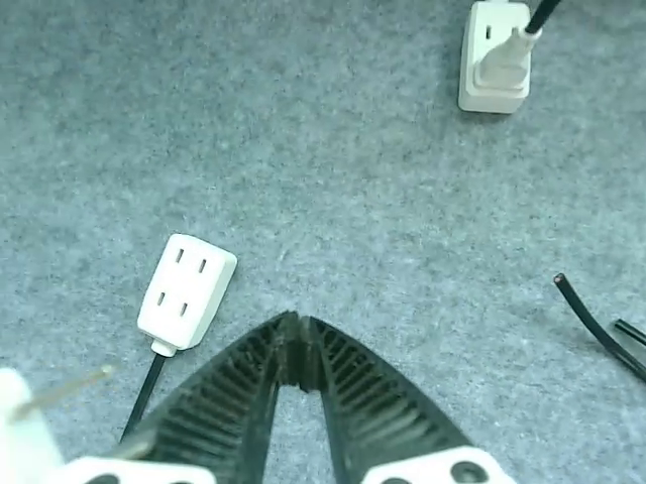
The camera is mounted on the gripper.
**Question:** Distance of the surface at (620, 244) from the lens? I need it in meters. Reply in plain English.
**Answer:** From where the picture was taken, the surface at (620, 244) is about 0.218 meters away.

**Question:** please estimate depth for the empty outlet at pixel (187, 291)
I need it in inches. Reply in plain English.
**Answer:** The distance from the camera to the empty outlet at pixel (187, 291) is 8.2 inches.

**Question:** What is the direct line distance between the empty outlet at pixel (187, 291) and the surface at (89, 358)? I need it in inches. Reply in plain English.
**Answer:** Measured in 3D, the distance from the empty outlet at pixel (187, 291) to the surface at (89, 358) is 2.6 inches.

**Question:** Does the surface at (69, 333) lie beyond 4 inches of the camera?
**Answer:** Yes

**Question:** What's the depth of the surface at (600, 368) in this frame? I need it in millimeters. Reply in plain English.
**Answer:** The z-distance from the camera to the surface at (600, 368) is 210 millimeters.

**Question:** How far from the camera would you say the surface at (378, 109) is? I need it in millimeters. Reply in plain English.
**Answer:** The z-distance from the camera to the surface at (378, 109) is 238 millimeters.

